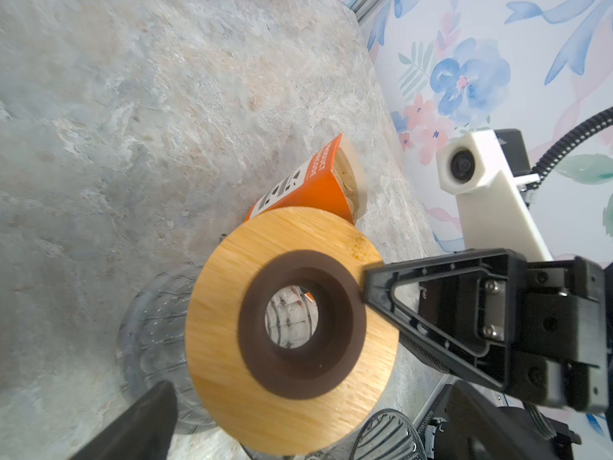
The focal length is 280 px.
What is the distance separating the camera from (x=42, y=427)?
162 mm

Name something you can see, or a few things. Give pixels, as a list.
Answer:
- round bamboo ring [219,323]

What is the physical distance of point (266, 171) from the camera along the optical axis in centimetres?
32.8

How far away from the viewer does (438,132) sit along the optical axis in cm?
61.2

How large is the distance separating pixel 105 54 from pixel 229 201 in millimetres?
152

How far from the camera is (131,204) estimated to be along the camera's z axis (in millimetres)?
226

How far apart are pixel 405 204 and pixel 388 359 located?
1.463 feet

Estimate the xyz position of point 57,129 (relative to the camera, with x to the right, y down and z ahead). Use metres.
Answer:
(-0.177, -0.067, 0.209)

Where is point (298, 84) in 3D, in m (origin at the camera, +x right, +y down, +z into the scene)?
(-0.011, -0.201, 0.421)

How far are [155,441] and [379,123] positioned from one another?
581mm

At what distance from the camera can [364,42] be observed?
0.644m

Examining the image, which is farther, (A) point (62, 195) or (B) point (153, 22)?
(B) point (153, 22)

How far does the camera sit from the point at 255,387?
0.113 m

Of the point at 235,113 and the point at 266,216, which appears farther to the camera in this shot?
the point at 235,113

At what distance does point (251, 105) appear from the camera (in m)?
0.343

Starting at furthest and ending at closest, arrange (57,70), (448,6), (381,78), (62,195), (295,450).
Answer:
(381,78), (448,6), (57,70), (62,195), (295,450)

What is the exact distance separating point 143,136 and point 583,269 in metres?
0.308

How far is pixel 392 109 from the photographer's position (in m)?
0.679
